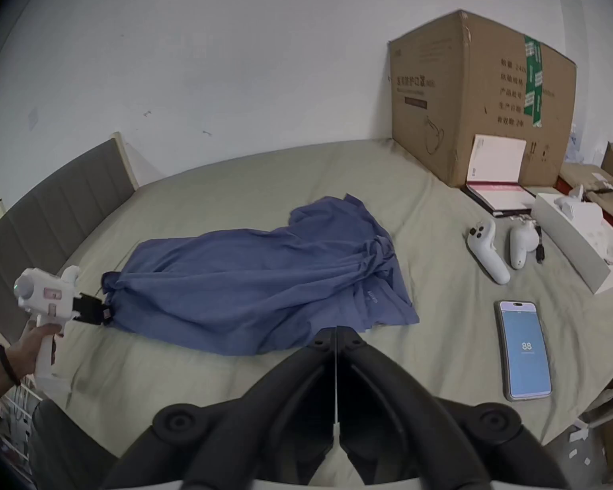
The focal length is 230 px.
- depth of the spot at pixel 271,106
A rough figure will do. Use a full sentence.
- The distance from the camera to the spot at pixel 271,106 is 92 cm.
- I want to know how far the spot at pixel 488,108 is from the spot at pixel 271,106. A rough figure will do. Use a full sentence.
- The real-world distance between the spot at pixel 488,108 and the spot at pixel 271,106 is approximately 89 cm.
- What's the additional depth of the spot at pixel 277,302 compared with the spot at pixel 367,354? A rough figure will do. Use a full sentence.
- Measured from the camera, the spot at pixel 277,302 sits behind the spot at pixel 367,354 by 21 cm.
- How much further from the lens than the spot at pixel 396,322 is the spot at pixel 298,51? A rough figure will do. Use a full sentence.
- Compared with the spot at pixel 396,322, the spot at pixel 298,51 is farther from the lens by 50 cm.
- Measure how far the spot at pixel 277,302 and the spot at pixel 298,51 are from each other. A rough figure will do. Use a full sentence.
- The estimated distance from the spot at pixel 298,51 to the spot at pixel 277,302 is 104 cm.
- Compare the depth of the spot at pixel 488,108 and the spot at pixel 463,269; which is closer to the camera? Use a full sentence.
- Of the two, the spot at pixel 488,108 and the spot at pixel 463,269, the one nearest the camera is the spot at pixel 463,269.
